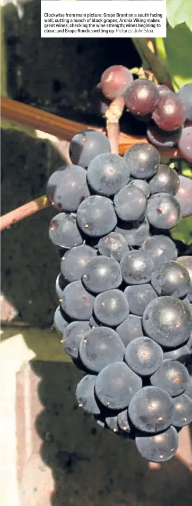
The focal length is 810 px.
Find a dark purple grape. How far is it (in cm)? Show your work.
Position in the image: (151, 410)
Edge pixels: (151, 386), (151, 432)
Size in pixels = 432 - 386 = 46 px
Actual size ~ 1.4 cm
Distance from the camera = focal length * actual size / size in pixels = 810 * 1.4 / 46 = 24.7 cm
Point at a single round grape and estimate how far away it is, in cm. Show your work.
Position in the image: (116, 385)
Edge pixels: (105, 406), (128, 367)
Size in pixels = sqrt((128 - 105)**2 + (406 - 367)**2) = 45 px
Actual size ~ 1.4 cm
Distance from the camera = focal length * actual size / size in pixels = 810 * 1.4 / 45 = 25.2 cm
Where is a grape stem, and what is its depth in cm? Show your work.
Position in the image: (114, 122)
Edge pixels: (112, 152), (117, 96)
Size in pixels = sqrt((117 - 112)**2 + (152 - 96)**2) = 56 px
Actual size ~ 1.9 cm
Distance from the camera = focal length * actual size / size in pixels = 810 * 1.9 / 56 = 27.5 cm
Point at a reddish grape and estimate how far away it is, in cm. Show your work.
Position in the image: (169, 112)
Edge pixels: (169, 92), (169, 130)
Size in pixels = 130 - 92 = 38 px
Actual size ~ 1.3 cm
Distance from the camera = focal length * actual size / size in pixels = 810 * 1.3 / 38 = 27.7 cm
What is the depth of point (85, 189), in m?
0.269
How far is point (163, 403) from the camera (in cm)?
25.4
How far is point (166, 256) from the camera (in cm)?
26.9
